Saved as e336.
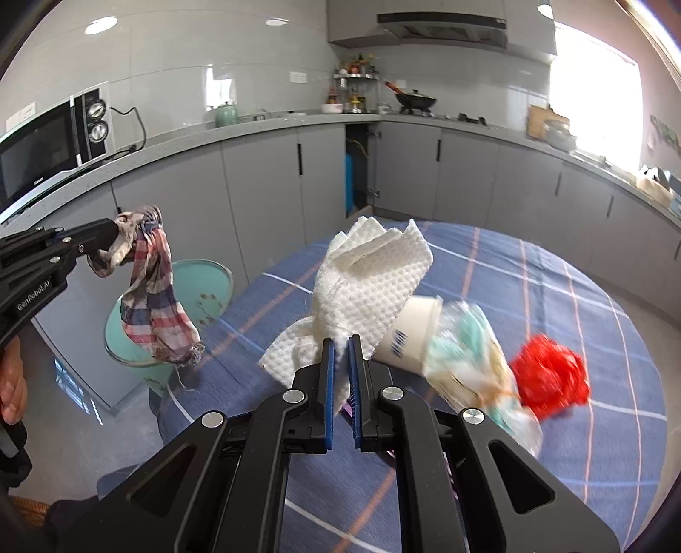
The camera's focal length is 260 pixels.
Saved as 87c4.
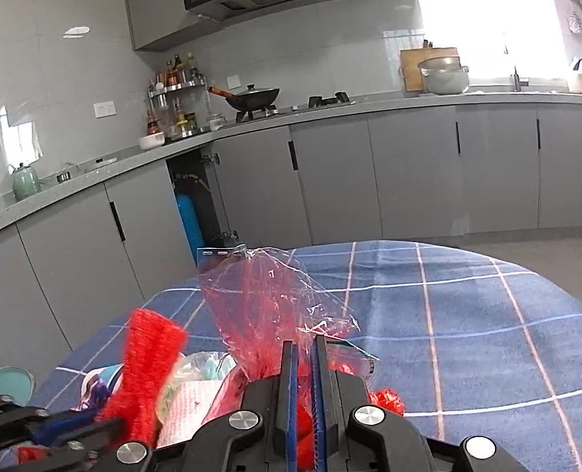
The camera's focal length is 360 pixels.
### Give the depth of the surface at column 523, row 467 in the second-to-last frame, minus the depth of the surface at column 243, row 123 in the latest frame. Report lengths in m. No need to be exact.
-1.75m

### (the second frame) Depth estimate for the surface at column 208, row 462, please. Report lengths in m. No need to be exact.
0.06m

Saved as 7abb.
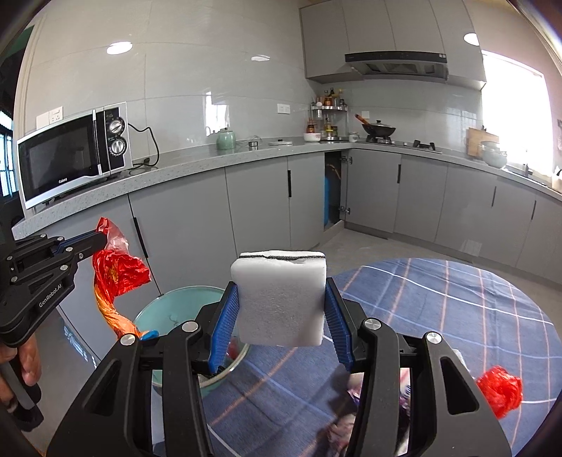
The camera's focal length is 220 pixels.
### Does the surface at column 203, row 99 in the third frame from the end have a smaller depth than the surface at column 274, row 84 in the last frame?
yes

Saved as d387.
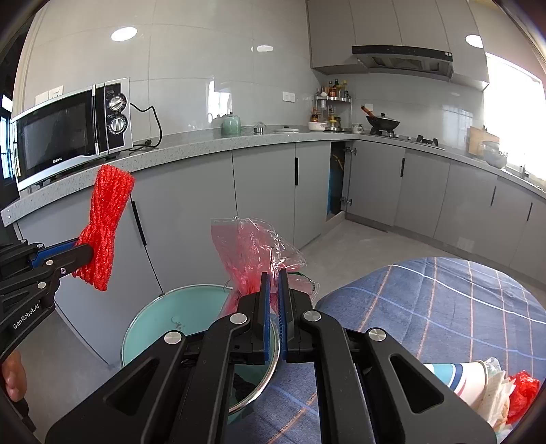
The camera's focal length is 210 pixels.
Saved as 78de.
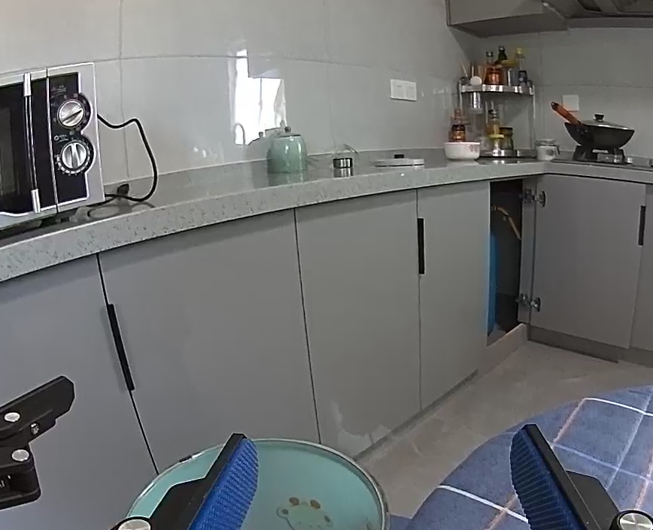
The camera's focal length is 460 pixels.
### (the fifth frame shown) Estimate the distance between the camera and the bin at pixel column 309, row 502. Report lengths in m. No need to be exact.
0.42m

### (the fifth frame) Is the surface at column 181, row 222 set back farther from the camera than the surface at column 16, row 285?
yes

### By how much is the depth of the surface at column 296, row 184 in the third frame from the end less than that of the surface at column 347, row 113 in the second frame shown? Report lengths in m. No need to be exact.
0.43m

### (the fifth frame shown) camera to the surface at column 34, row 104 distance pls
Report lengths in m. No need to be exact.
0.64m

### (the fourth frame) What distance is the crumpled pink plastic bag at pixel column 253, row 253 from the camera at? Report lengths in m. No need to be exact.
0.13m

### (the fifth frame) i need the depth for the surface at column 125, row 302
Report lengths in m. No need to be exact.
0.69m

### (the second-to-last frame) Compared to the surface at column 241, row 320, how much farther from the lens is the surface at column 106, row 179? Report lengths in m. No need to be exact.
0.07m

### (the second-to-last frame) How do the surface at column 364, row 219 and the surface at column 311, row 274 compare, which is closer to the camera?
the surface at column 311, row 274

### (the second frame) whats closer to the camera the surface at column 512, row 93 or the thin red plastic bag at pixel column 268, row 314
the thin red plastic bag at pixel column 268, row 314

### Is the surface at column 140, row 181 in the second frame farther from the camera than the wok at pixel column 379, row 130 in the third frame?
no

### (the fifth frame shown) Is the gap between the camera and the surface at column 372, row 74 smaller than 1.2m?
no

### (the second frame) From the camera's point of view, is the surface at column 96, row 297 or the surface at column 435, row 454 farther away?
the surface at column 96, row 297

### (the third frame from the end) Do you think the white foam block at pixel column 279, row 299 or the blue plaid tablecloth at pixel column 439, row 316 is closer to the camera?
the white foam block

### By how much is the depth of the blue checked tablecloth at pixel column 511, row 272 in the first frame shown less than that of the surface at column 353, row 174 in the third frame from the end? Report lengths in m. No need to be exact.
1.38m

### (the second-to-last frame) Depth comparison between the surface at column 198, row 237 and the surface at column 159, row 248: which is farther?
the surface at column 198, row 237

